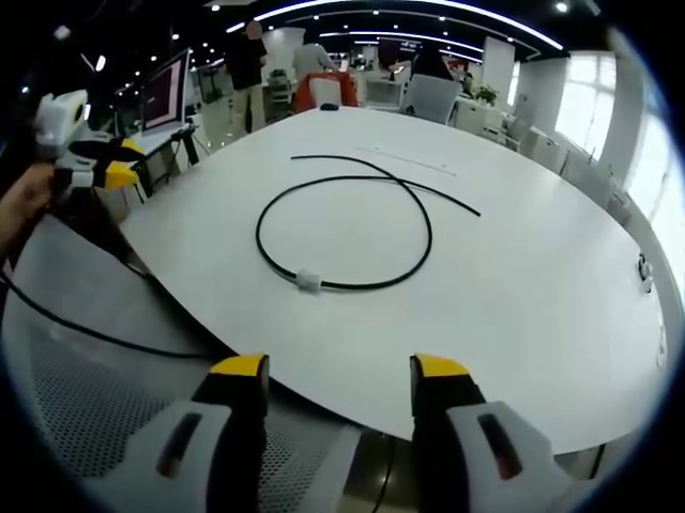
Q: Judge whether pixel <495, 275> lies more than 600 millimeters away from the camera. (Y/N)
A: N
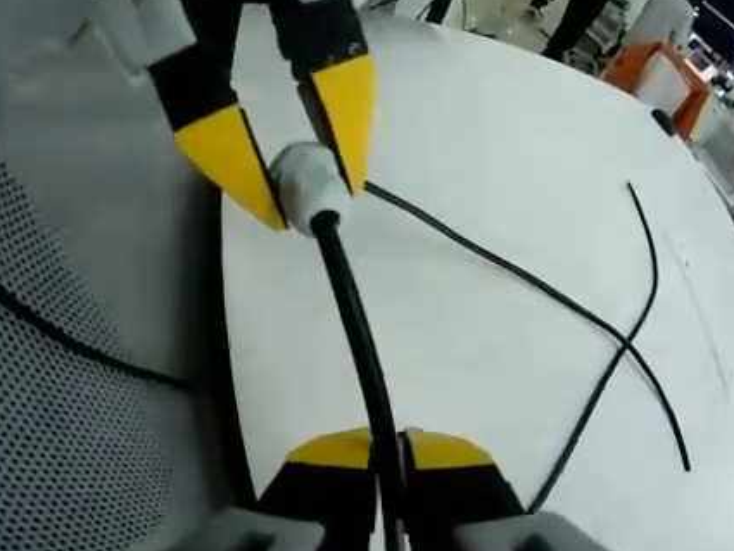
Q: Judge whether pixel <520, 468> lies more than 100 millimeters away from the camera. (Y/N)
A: Y
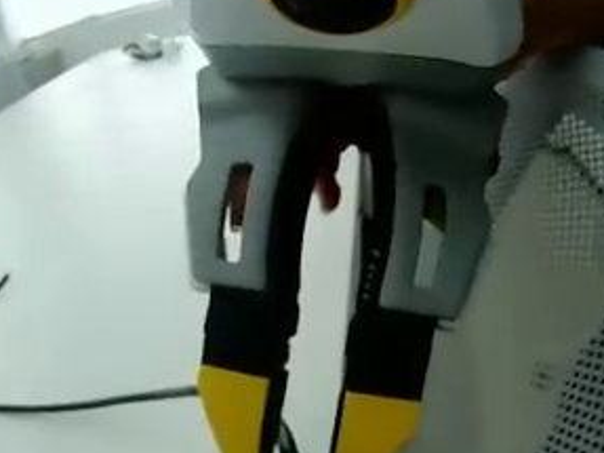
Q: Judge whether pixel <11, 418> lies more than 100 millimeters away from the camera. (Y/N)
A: Y
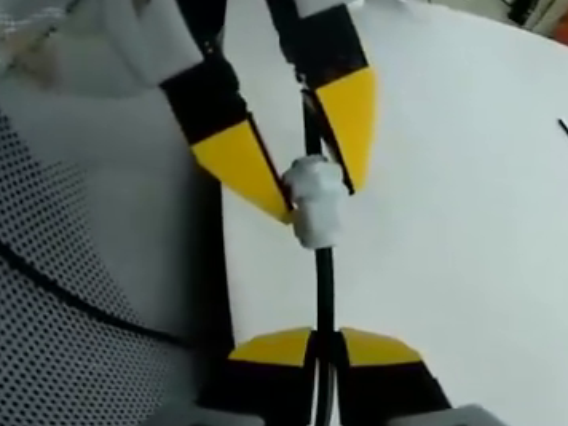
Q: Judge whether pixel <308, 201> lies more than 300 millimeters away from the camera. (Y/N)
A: N
